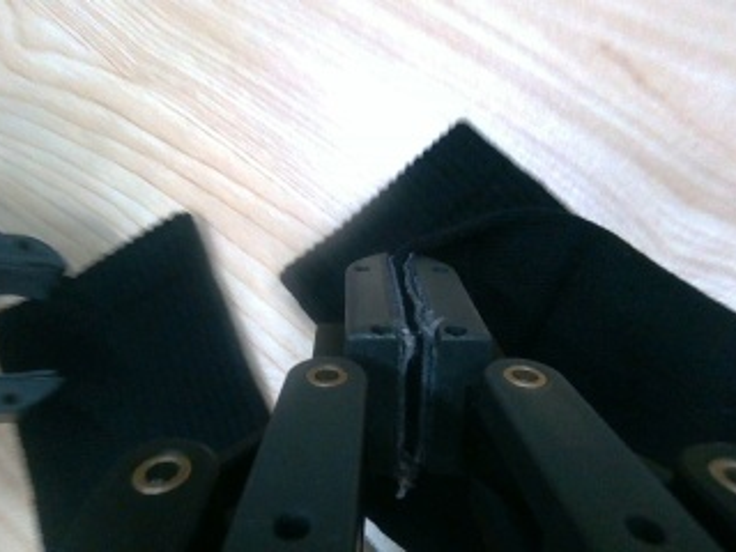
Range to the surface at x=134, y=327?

It's 14.7 centimetres away.

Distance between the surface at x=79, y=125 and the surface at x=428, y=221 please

Just about 13.7 centimetres.

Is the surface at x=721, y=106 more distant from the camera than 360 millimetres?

No.

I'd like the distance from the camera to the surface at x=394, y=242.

The depth is 13.2 centimetres.

